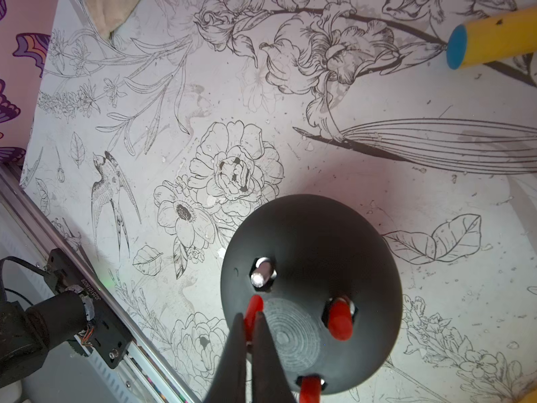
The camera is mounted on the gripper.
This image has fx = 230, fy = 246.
What's the planar correction from the current tool axis to the red sleeve seen at (252,308)? Answer in a sentence. -> Lining the jaws up with the red sleeve seen at (252,308) requires a translation of 0.2 centimeters right and 0.5 centimeters up.
Please tell me the depth of the red sleeve seen at (252,308) as seen from the camera. Answer in a sentence. -> The camera sees the red sleeve seen at (252,308) at a depth of 9.7 centimeters.
